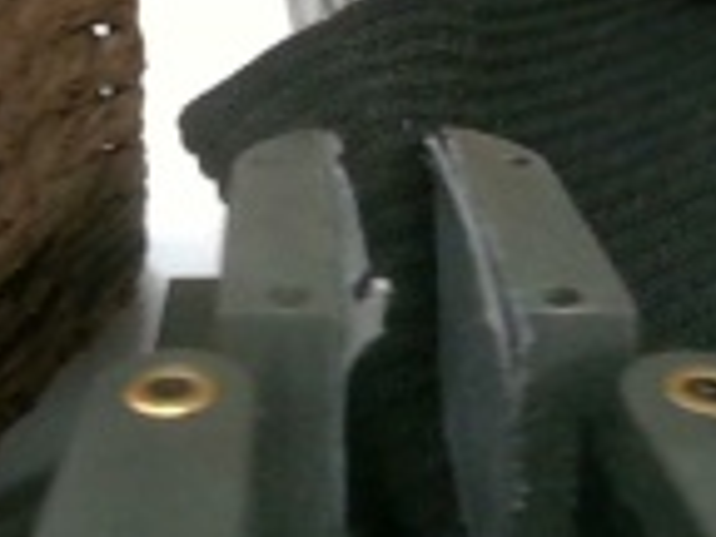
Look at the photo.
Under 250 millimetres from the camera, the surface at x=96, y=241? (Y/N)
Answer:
Y
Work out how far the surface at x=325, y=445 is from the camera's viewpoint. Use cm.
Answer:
approximately 7.6 centimetres
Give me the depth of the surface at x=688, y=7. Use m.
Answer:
approximately 0.151 metres
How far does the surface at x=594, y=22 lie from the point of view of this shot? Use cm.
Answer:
approximately 14.1 centimetres
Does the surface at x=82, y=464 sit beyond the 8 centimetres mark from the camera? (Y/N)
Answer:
N
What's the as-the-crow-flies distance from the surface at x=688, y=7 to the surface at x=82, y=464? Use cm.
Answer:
approximately 11.8 centimetres
